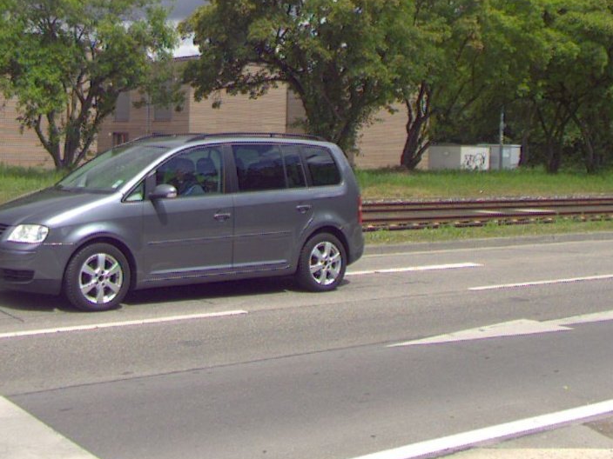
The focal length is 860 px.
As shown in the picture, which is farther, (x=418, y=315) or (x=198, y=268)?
(x=198, y=268)

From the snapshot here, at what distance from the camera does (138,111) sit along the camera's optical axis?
4680 centimetres

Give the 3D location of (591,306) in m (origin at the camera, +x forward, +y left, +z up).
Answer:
(8.68, -2.54, -0.65)

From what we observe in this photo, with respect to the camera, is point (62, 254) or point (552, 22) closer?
point (62, 254)

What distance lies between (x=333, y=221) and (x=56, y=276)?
3.29 meters

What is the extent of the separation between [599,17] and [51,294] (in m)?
29.7

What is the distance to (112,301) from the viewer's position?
7975mm

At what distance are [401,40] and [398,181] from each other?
165 inches

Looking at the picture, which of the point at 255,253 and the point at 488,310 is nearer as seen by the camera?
the point at 488,310

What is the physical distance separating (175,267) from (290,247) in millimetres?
1351

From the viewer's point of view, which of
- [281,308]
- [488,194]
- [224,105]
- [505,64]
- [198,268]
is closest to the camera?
[281,308]

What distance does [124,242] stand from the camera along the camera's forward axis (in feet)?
25.9

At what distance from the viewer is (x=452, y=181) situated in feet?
92.1

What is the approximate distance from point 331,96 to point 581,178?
392 inches

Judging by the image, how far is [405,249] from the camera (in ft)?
41.8

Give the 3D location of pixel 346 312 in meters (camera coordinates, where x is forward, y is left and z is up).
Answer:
(7.97, -0.31, -0.70)

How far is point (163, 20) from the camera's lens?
23.1 metres

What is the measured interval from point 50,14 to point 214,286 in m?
16.0

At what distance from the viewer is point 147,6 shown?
22.9 metres

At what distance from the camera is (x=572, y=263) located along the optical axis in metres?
11.8

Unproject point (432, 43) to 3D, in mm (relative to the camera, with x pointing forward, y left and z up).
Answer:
(27244, -3749, 5528)

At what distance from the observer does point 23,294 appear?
813 centimetres

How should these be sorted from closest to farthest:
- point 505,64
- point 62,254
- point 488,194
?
point 62,254 < point 488,194 < point 505,64
